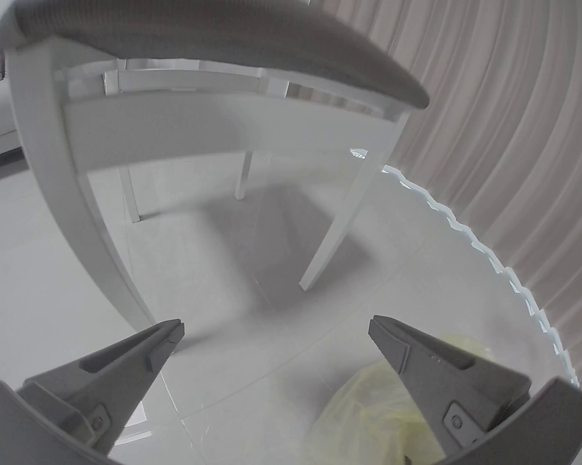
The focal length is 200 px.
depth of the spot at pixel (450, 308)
The spot at pixel (450, 308) sits about 57.0 cm away.
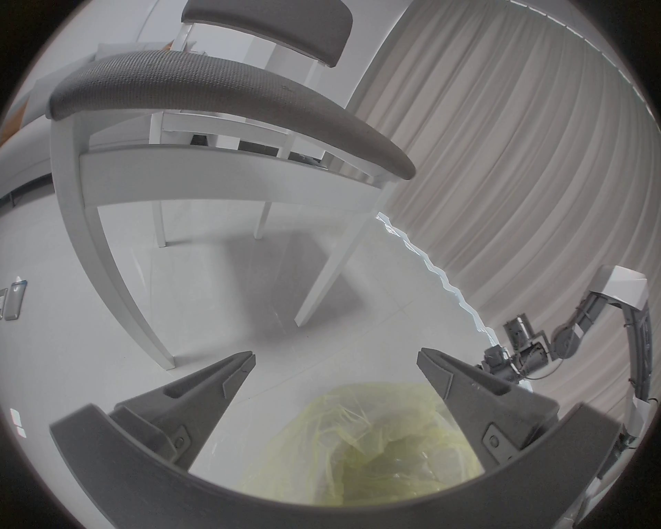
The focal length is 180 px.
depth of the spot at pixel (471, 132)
The spot at pixel (471, 132) sits about 85.7 cm away.
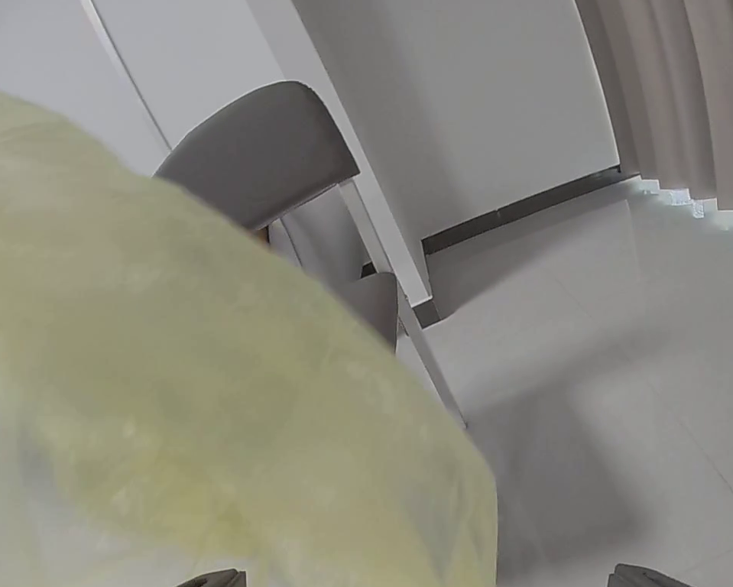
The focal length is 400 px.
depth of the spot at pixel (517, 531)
The spot at pixel (517, 531) sits about 57.0 cm away.
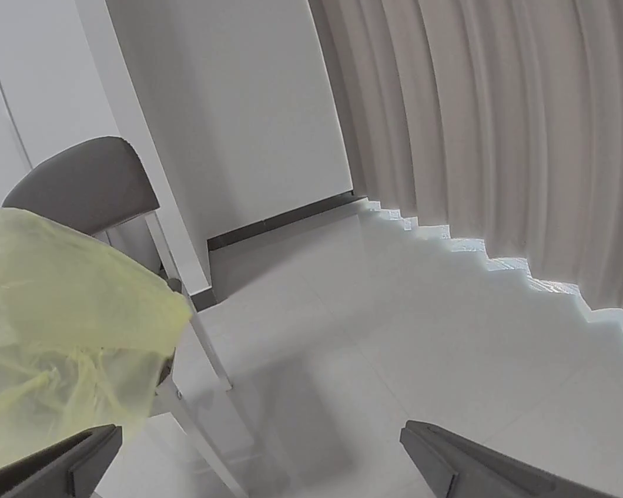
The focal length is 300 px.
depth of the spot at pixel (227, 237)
The spot at pixel (227, 237) sits about 201.5 cm away.
